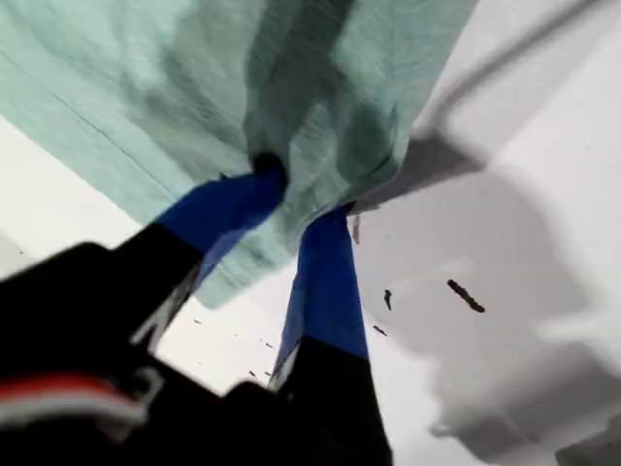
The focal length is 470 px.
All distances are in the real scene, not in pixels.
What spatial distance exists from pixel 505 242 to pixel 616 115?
0.038 metres

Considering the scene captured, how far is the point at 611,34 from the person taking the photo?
8.6cm

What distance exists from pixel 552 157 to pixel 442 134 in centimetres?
2.3

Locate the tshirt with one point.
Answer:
(146,88)

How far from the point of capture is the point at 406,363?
0.547ft

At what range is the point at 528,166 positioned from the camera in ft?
0.342

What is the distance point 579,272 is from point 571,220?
1.7cm

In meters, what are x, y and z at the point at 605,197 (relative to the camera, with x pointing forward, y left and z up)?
(0.103, -0.064, 0.008)

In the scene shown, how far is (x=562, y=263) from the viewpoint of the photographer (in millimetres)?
118

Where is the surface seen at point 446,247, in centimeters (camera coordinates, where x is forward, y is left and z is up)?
(12.8, -3.7, -0.4)

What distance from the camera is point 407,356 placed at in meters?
0.164

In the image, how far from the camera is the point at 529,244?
11.8cm

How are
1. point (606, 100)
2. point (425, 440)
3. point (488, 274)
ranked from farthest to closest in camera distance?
point (425, 440) > point (488, 274) > point (606, 100)

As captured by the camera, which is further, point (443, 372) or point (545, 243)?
point (443, 372)

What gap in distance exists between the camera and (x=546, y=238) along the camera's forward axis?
0.115 metres

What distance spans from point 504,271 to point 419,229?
0.024 metres

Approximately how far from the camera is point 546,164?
0.337 ft

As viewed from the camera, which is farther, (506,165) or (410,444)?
(410,444)
